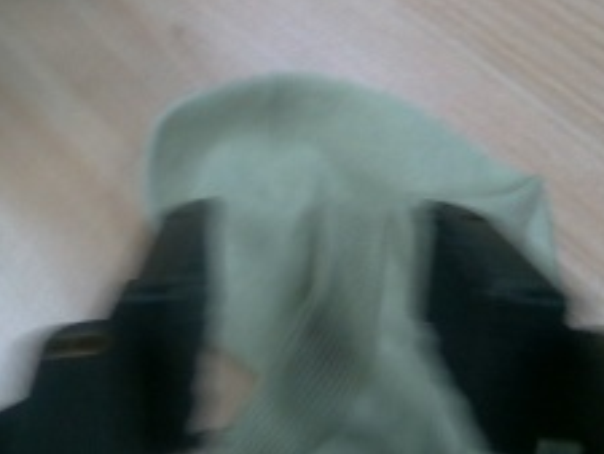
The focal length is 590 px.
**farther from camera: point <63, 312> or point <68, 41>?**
point <68, 41>

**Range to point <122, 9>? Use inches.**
6.8 inches

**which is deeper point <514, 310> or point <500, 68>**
point <500, 68>

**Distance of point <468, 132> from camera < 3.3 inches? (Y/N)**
N

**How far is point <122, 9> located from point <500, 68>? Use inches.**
4.5 inches

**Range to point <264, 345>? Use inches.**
4.9 inches

